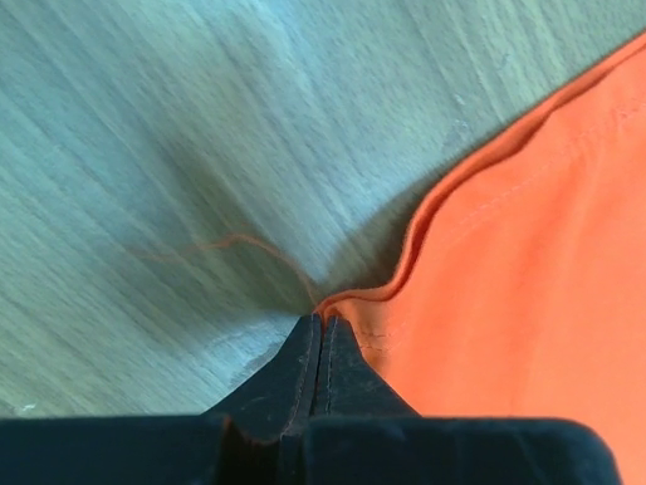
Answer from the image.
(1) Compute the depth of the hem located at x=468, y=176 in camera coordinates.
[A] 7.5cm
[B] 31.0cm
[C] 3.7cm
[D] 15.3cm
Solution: [D]
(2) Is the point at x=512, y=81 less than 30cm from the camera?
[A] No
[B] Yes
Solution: [B]
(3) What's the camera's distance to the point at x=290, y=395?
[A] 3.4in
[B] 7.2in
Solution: [A]
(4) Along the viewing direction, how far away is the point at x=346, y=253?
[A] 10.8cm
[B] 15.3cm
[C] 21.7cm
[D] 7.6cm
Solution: [B]
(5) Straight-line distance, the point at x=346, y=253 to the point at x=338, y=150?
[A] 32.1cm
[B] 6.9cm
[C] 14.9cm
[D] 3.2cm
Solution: [D]
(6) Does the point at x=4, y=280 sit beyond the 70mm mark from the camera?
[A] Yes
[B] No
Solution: [A]
